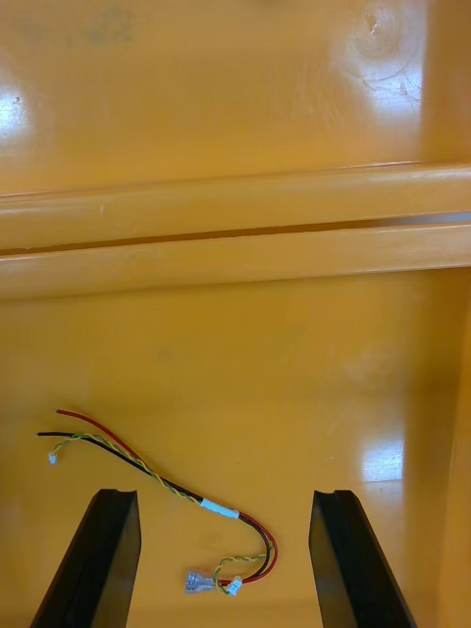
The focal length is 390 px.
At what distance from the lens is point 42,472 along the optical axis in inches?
8.90

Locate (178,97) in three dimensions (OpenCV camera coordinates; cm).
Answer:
(-2.2, -9.7, 17.3)

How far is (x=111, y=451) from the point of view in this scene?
0.22m

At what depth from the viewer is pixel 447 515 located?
23.7 cm

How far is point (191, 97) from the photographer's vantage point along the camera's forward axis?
0.17 metres

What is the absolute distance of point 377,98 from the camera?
174mm

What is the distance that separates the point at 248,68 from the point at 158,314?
0.400ft

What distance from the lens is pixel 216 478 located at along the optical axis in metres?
0.23

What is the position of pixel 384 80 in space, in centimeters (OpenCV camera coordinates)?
(7.1, -10.5, 17.2)

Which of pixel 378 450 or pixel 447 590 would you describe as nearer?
pixel 378 450

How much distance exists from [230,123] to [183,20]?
45 millimetres

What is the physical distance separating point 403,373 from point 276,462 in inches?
3.47

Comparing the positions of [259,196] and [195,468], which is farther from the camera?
[195,468]

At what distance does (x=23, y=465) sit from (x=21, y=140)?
0.581 ft

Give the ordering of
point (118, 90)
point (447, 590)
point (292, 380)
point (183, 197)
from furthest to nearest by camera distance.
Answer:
point (447, 590)
point (292, 380)
point (118, 90)
point (183, 197)

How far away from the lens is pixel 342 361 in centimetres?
20.9

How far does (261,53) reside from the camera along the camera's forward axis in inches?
6.63

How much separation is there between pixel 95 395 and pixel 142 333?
4.6 centimetres

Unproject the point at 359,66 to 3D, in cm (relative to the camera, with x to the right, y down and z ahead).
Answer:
(5.9, -11.0, 17.0)

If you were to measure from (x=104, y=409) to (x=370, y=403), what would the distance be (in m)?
0.15

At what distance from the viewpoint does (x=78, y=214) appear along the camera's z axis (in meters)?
0.13

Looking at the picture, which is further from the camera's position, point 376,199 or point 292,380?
point 292,380

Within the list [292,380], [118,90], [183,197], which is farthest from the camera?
[292,380]
